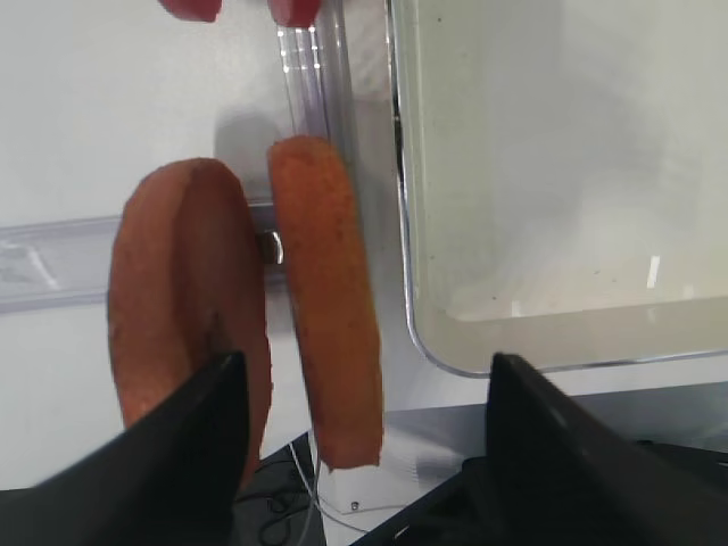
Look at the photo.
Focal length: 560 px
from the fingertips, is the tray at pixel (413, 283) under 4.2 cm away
no
